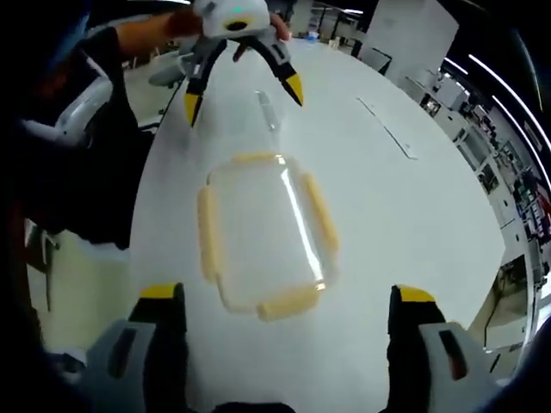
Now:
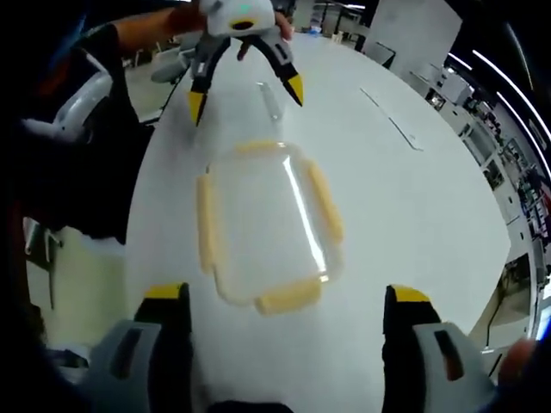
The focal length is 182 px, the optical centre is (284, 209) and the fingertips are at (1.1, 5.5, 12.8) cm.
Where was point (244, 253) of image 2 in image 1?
[244, 262]
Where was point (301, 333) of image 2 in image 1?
[299, 338]
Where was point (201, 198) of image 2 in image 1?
[203, 209]
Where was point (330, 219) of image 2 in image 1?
[326, 231]
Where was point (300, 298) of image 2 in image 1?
[297, 304]
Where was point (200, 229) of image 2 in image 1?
[202, 239]
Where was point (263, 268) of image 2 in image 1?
[262, 276]
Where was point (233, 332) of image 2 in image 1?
[234, 337]
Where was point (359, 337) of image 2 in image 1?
[355, 341]
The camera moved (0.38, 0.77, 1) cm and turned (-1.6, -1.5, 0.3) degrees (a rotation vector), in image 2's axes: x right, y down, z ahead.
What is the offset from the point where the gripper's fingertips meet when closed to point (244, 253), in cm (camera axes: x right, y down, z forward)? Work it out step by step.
Same point in image 1: (244, 262)
Lens distortion: small
Without the rotation = (244, 262) rotated by (1.6, 1.5, -0.3) degrees = (250, 256)
Disparity in x = 250 - 244 = 6 px, too small to triangulate
Depth ≈ 19.0 cm
Right of the camera ≈ -4.5 cm
Down from the camera ≈ 4.8 cm
Offset = (right, down, depth) - fingertips = (-4.5, 4.8, 19.0) - (1.1, 5.5, 12.8) = (-5.6, -0.7, 6.2) cm
Between the fingers? no
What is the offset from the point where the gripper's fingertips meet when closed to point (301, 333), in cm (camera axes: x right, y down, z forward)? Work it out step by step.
Same point in image 1: (299, 338)
Lens distortion: too large to triangulate
Depth ≈ 15.7 cm
Right of the camera ≈ 1.7 cm
Down from the camera ≈ 13.0 cm
Offset = (right, down, depth) - fingertips = (1.7, 13.0, 15.7) - (1.1, 5.5, 12.8) = (0.6, 7.5, 2.9) cm
Between the fingers? no
